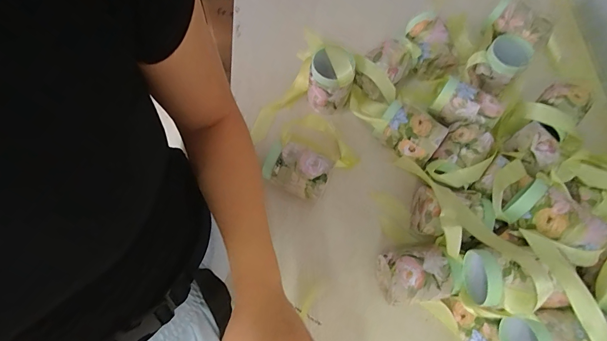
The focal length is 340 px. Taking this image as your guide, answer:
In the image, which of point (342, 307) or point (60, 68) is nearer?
point (60, 68)

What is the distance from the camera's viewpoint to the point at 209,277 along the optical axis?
1.271 feet

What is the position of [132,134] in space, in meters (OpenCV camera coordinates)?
(-0.158, -0.032, 0.309)

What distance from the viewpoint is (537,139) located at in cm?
52.9

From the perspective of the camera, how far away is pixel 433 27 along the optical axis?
594 millimetres

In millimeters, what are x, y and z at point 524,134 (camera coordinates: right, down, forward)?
(343, -55, 536)

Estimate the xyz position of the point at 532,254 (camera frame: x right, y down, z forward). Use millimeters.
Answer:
(265, 98, 395)

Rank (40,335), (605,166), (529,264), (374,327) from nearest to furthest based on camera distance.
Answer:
(40,335) → (529,264) → (374,327) → (605,166)

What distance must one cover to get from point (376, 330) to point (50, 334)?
0.38 metres

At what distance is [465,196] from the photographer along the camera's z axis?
1.639 ft

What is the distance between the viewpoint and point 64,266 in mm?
297

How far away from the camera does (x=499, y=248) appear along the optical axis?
16.18 inches

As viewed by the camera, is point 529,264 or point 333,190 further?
point 333,190

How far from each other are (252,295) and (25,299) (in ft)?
0.62

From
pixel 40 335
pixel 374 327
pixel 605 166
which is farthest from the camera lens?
pixel 605 166

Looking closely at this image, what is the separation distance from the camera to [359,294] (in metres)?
0.49

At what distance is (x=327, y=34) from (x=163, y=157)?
0.48 metres

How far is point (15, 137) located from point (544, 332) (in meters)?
0.55

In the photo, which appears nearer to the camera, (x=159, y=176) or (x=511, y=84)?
(x=159, y=176)

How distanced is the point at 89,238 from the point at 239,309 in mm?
156

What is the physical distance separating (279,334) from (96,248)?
0.19m

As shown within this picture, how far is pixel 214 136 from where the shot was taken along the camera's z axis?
33.3 centimetres

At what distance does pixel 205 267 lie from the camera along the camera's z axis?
392 millimetres
